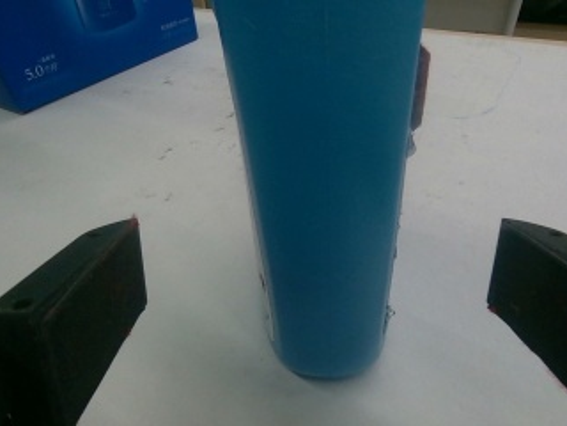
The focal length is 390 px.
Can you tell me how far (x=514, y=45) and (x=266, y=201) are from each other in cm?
48.6

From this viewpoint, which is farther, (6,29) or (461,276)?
(6,29)

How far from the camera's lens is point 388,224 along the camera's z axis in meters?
0.14

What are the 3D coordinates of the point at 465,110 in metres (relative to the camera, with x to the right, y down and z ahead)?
(0.171, -0.096, 0.362)

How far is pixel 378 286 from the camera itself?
153mm

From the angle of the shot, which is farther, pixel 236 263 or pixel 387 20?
pixel 236 263

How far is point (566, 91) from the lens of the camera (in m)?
0.37

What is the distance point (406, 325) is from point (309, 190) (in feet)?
0.39

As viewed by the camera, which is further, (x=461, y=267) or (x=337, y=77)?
(x=461, y=267)

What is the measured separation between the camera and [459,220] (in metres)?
0.26

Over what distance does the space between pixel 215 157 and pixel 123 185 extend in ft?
0.27

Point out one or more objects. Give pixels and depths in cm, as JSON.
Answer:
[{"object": "bottle", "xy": [323, 178], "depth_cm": 11.9}, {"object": "blue box", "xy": [57, 45], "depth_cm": 47.0}]

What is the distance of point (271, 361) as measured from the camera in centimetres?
19.4

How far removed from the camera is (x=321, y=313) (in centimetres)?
15.5

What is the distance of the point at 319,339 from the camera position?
0.541 feet

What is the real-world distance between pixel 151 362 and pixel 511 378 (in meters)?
0.17

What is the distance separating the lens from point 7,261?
270 mm

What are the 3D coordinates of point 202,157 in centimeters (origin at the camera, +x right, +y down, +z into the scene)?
(-7.3, -5.1, 34.9)
